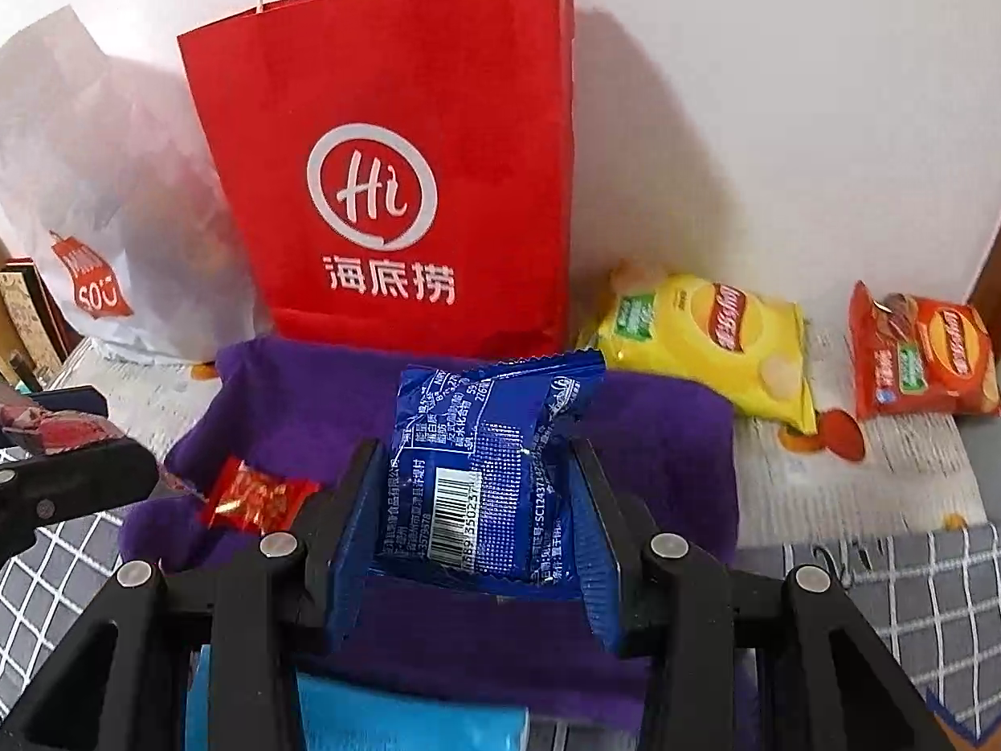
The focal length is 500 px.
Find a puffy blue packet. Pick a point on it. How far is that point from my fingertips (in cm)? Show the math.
Where the fingertips would meet: pixel (477, 462), depth ≈ 12.9 cm
Puffy blue packet: pixel (475, 506), depth ≈ 10.2 cm
Ahead = object depth - fingertip depth = 10.2 - 12.9 = -2.7 cm
Right of the fingertips ≈ -0.1 cm
Down from the fingertips ≈ 0.2 cm
Straight-line distance = √(ahead² + right² + down²) = √((-2.7)² + (-0.1)² + 0.2²) = 2.7 cm
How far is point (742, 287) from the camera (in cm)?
39.0
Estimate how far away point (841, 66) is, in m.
0.252
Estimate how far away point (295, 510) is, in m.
0.274
